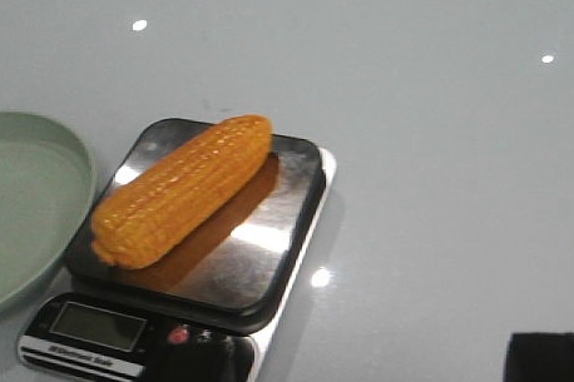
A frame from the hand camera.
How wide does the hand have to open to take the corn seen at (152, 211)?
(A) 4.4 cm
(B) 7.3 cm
(A)
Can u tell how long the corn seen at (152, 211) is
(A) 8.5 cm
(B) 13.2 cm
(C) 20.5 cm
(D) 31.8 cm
(B)
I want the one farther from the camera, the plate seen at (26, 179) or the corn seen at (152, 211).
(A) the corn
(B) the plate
(B)
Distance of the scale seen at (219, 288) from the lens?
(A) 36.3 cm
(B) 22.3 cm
(A)
